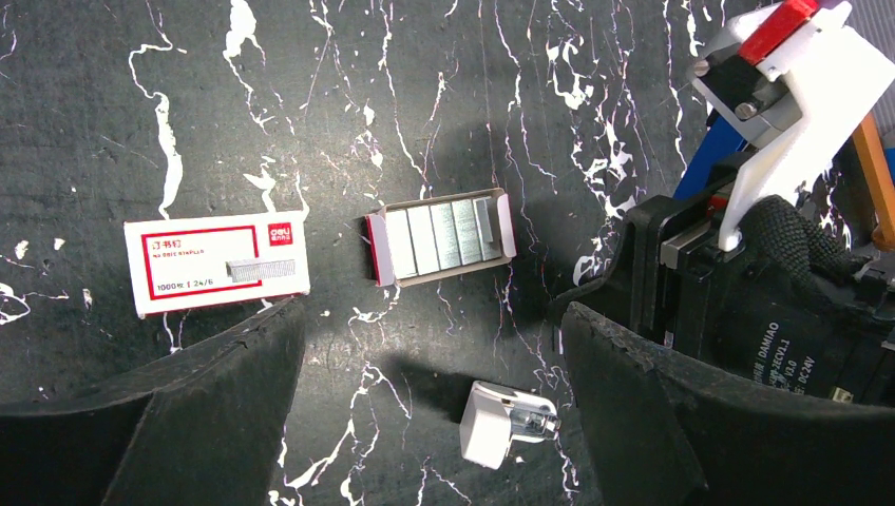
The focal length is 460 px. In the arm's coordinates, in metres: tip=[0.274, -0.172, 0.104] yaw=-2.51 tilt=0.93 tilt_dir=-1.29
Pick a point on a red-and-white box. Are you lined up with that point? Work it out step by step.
Red-and-white box: at (228, 258)
Spot straight below the gripper: (358, 288)
Gap right in the picture ≈ -0.060 m
Gap up in the picture ≈ 0.016 m
Picture right, in the arm's axes = (cos(yaw), sin(yaw)) = (cos(-2.51), sin(-2.51)) = (-0.807, -0.590)
Picture up, in the arm's axes = (-sin(yaw), cos(yaw)) = (0.590, -0.807)
Move = gap right × picture right + gap up × picture up = -0.060 × (-0.807, -0.590) + 0.016 × (0.590, -0.807) = (0.058, 0.022) m
Goal = tip + move = (0.274, -0.172) + (0.058, 0.022) = (0.332, -0.150) m
Distance to move = √(0.058² + 0.022²) = 0.062 m
Lined up (within 0.02 m)? 0.062 ≥ 0.02, so no
